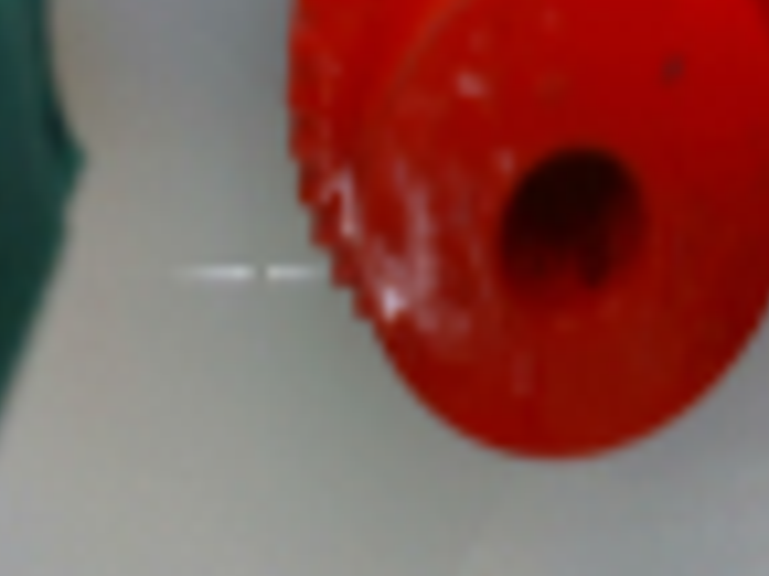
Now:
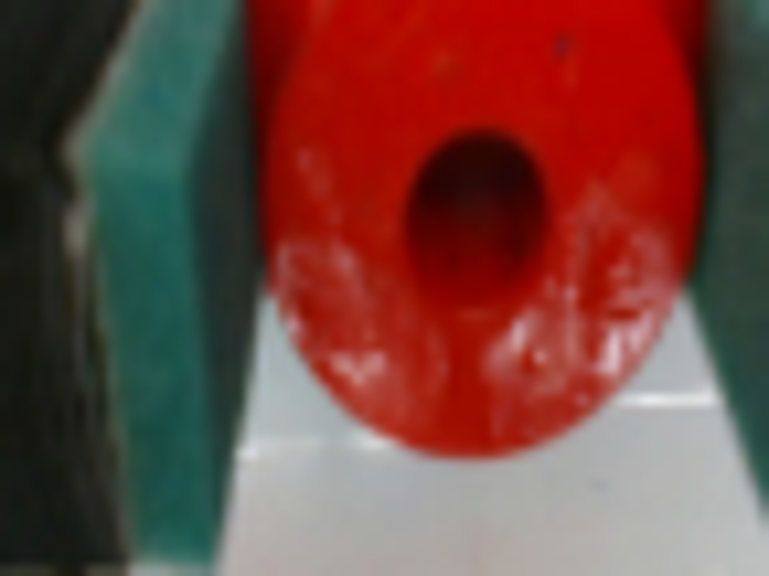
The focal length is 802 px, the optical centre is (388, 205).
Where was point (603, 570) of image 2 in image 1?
out of view
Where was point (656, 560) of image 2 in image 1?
out of view
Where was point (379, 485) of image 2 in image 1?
out of view
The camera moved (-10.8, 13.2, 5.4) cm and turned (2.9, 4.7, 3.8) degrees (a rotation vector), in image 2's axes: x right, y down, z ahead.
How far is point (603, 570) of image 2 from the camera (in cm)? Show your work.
In image 1: out of view, so can't triangulate
Depth by eye ≈ 38.5 cm
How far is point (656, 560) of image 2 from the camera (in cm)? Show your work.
In image 1: out of view, so can't triangulate
Depth by eye ≈ 38.2 cm
